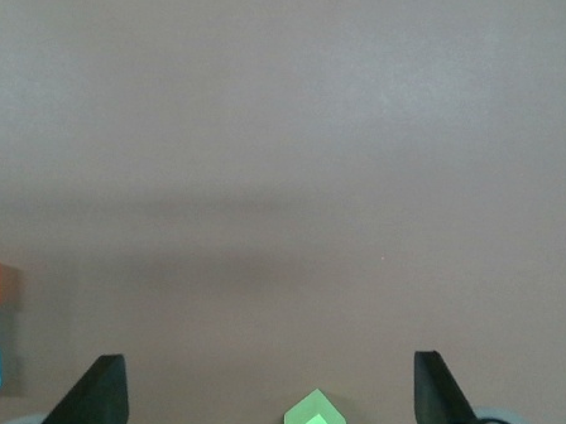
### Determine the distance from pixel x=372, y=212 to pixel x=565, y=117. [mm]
around 270 mm

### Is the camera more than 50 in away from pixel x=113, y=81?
nope

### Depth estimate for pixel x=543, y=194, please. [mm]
around 610 mm

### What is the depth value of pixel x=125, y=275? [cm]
around 67.2 cm

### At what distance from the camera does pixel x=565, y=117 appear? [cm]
around 59.1 cm

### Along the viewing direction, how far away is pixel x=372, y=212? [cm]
around 63.2 cm

